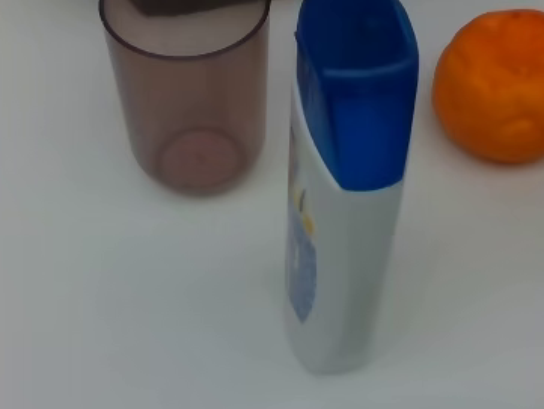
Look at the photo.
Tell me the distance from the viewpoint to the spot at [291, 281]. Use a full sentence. The spot at [291, 281] appears at a camera distance of 356mm.
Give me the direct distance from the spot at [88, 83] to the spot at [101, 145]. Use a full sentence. The Euclidean distance from the spot at [88, 83] to the spot at [101, 145] measures 43mm.
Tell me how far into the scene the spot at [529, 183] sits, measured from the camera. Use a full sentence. From the lens, the spot at [529, 183] is about 446mm away.
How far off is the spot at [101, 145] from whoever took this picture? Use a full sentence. In camera coordinates, the spot at [101, 145] has a depth of 455mm.
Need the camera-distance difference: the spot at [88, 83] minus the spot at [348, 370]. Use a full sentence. The additional distance from the camera to the spot at [88, 83], beyond the spot at [348, 370], is 95mm.
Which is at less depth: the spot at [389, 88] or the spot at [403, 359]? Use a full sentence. Between the spot at [389, 88] and the spot at [403, 359], the one closer to the camera is the spot at [389, 88].
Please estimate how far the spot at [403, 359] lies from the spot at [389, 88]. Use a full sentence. Measured point to point, the spot at [403, 359] and the spot at [389, 88] are 167mm apart.
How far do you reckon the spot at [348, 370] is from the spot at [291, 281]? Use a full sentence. The distance of the spot at [348, 370] from the spot at [291, 281] is about 54mm.
